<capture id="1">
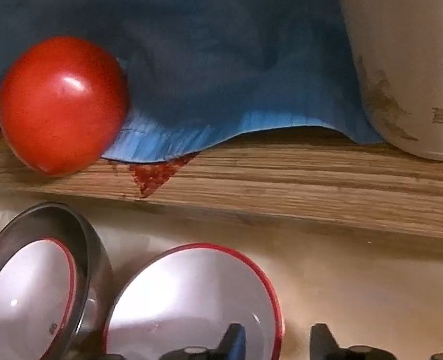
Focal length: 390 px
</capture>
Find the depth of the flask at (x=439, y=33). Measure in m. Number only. 0.085
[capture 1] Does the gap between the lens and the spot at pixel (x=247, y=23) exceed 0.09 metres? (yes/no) Yes.
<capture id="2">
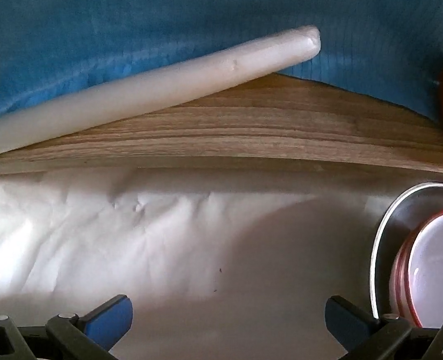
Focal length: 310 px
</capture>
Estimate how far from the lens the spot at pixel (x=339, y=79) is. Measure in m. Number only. 0.162
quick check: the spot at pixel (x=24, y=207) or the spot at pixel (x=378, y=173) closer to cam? spot at pixel (x=378, y=173)
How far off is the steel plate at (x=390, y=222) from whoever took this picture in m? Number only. 0.148
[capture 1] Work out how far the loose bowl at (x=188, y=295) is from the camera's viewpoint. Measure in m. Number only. 0.166
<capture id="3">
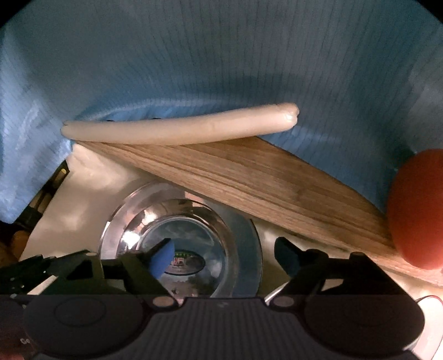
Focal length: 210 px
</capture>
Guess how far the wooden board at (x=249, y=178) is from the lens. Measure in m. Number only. 0.131
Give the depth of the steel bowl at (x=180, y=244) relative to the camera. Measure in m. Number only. 0.182
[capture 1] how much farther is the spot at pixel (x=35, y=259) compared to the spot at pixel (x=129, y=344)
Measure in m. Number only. 0.063
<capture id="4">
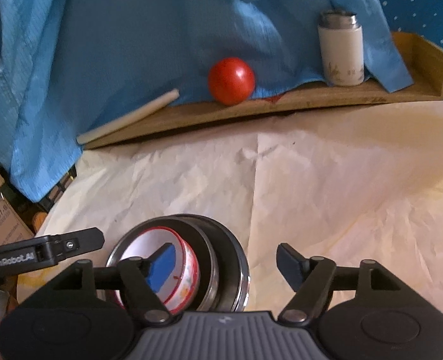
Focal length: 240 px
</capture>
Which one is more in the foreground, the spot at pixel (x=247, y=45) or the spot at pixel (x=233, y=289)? spot at pixel (x=233, y=289)
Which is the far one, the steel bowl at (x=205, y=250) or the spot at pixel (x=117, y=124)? spot at pixel (x=117, y=124)
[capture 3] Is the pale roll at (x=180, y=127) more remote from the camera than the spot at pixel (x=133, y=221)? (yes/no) No.
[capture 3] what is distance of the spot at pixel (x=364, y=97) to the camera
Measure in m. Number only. 0.093
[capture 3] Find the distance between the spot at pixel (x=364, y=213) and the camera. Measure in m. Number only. 0.106
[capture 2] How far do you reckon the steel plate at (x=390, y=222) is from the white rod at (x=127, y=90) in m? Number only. 0.150
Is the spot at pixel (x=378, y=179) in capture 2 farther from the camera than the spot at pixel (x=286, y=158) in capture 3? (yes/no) Yes.
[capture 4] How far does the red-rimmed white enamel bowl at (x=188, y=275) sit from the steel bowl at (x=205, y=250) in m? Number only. 0.032
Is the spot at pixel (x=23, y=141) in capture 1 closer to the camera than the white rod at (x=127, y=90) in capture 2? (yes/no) No.
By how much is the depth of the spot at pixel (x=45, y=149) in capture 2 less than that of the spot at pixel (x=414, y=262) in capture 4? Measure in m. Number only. 0.038
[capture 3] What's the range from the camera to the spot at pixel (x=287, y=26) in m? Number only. 0.082
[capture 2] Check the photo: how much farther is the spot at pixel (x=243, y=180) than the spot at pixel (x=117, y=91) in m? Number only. 0.065
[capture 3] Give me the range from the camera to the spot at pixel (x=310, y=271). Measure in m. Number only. 0.071
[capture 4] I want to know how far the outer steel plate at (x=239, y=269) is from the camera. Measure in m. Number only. 0.208
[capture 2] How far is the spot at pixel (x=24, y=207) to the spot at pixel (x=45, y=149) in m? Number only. 0.072
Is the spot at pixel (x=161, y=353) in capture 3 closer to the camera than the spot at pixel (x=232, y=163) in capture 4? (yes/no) Yes.
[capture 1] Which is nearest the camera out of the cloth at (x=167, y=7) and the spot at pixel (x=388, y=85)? spot at pixel (x=388, y=85)
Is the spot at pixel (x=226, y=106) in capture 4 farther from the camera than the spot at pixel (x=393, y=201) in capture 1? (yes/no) Yes.
